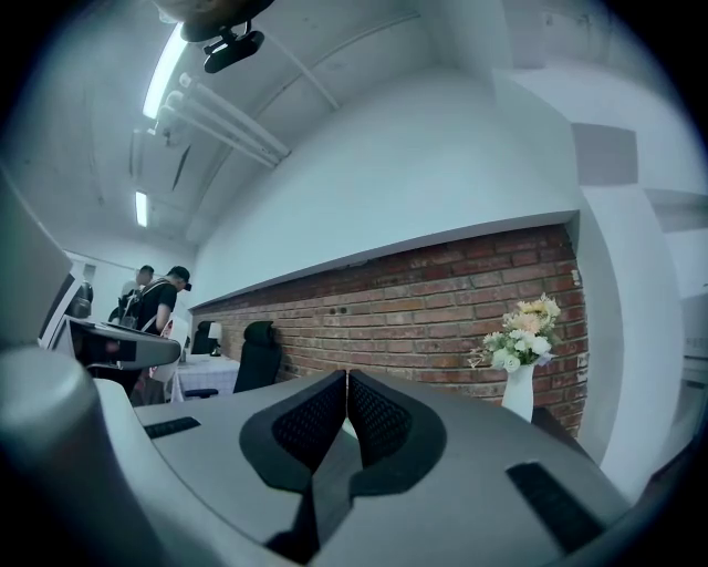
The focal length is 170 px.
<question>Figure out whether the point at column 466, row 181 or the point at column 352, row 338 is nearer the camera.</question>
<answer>The point at column 466, row 181</answer>
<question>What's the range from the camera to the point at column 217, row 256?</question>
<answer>1926 mm</answer>
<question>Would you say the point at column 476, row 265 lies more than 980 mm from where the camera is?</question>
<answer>Nope</answer>
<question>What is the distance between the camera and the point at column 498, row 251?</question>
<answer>529 mm</answer>
